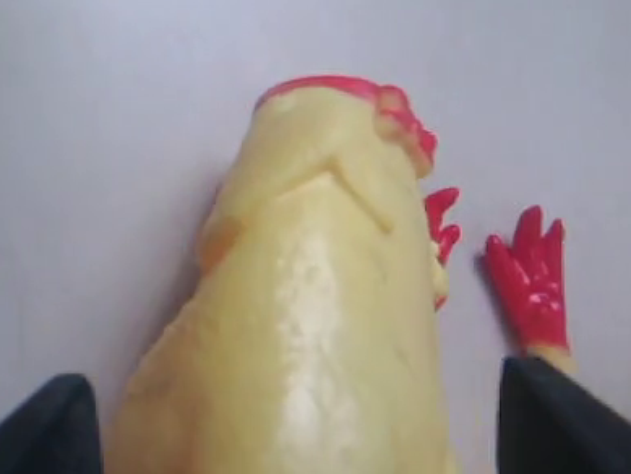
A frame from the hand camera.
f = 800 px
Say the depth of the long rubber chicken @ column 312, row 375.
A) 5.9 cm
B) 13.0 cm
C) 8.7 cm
B)
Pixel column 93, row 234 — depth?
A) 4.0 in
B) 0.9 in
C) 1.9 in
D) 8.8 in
D)
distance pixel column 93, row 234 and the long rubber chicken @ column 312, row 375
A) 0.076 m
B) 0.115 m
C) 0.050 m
B)
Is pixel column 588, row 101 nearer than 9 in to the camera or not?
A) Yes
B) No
B)
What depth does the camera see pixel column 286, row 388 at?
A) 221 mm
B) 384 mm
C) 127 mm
C)
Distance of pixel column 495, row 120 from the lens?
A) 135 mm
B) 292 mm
B)
